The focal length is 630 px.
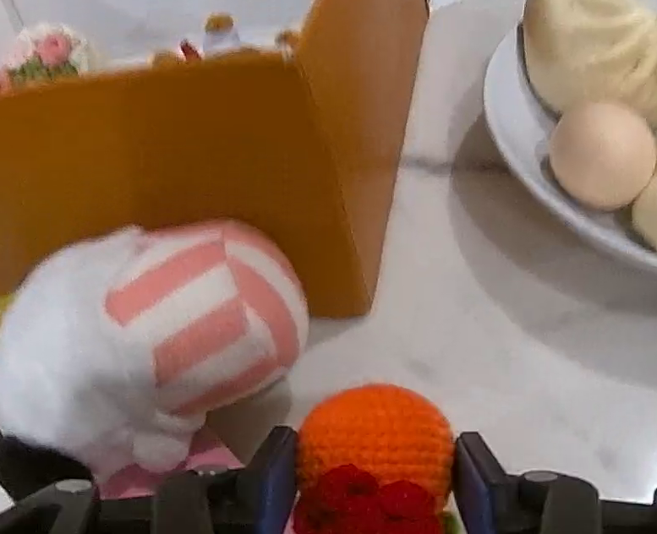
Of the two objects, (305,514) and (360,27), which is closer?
(305,514)

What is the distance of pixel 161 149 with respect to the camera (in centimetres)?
17.9

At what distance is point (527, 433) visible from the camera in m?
0.196

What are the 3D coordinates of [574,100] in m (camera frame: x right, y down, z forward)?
(0.098, -0.068, 0.237)

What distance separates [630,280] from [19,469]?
22.0cm

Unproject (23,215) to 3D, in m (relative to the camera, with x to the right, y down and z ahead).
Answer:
(-0.117, -0.020, 0.223)

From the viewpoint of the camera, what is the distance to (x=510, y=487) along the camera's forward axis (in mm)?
100

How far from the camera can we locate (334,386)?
0.223m

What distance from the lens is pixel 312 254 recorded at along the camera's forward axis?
0.210 m

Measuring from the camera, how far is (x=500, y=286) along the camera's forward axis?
0.233 meters

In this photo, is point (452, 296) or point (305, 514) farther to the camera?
point (452, 296)

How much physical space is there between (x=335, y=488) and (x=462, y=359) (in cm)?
10.7

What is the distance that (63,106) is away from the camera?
17.2cm

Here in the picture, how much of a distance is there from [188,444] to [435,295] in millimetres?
107

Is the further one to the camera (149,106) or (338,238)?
(338,238)

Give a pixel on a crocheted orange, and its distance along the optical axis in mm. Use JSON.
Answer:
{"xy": [377, 441], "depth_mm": 126}

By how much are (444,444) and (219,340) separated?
69mm

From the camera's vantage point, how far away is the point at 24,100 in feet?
0.565
